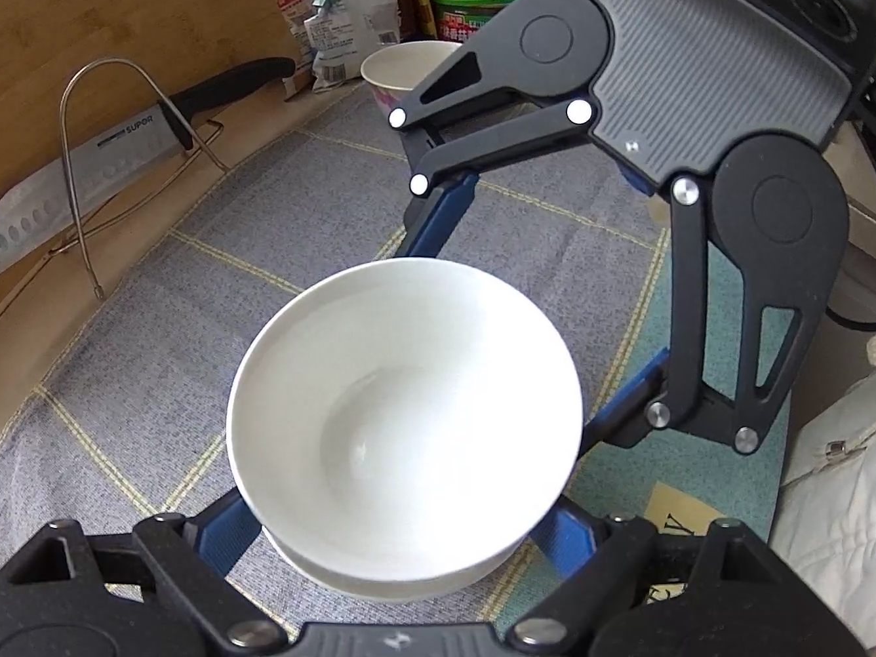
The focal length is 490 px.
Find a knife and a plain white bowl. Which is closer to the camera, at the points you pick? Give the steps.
Knife: at (33, 210), depth ≈ 23.8 cm
Plain white bowl: at (404, 410), depth ≈ 16.8 cm
Depths: 16.8 < 23.8
Answer: plain white bowl
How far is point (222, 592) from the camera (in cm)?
7.0
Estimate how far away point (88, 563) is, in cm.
7.1
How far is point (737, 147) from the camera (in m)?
0.09
